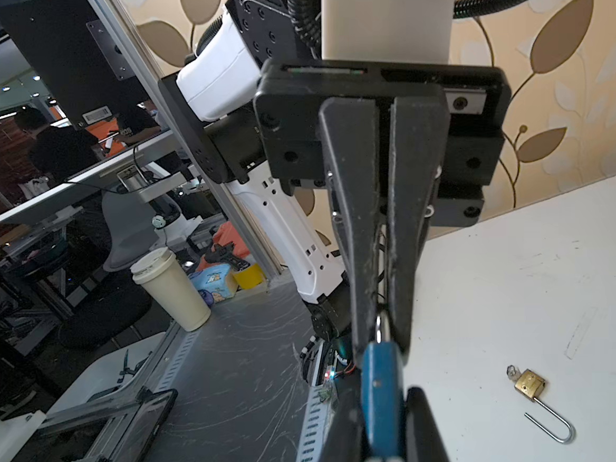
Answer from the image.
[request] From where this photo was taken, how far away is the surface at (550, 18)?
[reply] 22.0 inches
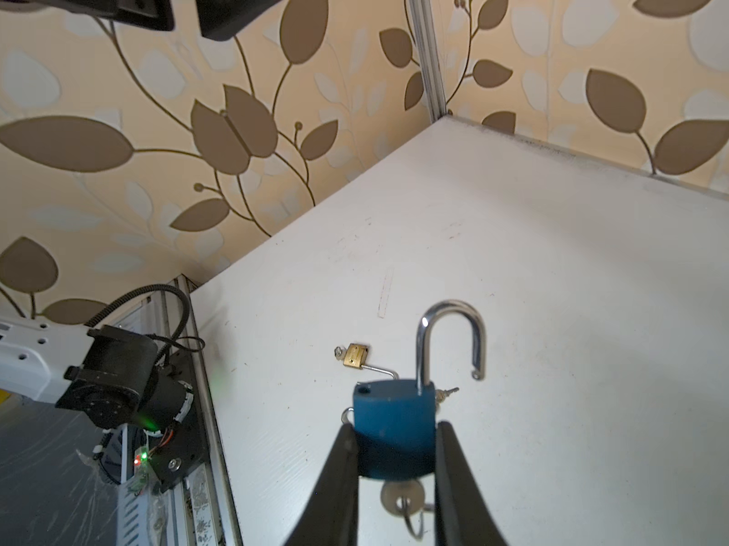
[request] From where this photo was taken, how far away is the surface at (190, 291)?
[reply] 27.4 inches
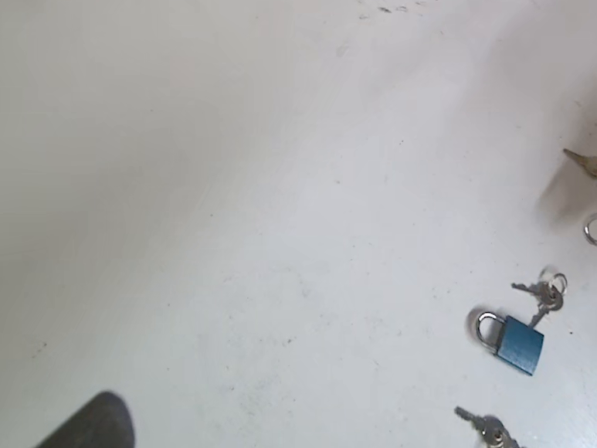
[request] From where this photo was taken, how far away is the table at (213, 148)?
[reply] 14.1 inches
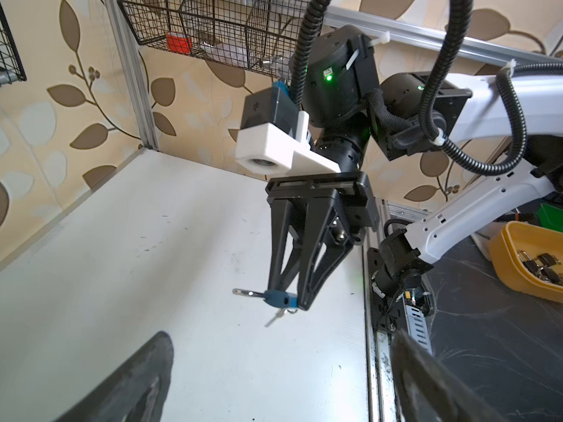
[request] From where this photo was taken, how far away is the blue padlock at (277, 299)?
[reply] 6.9 inches
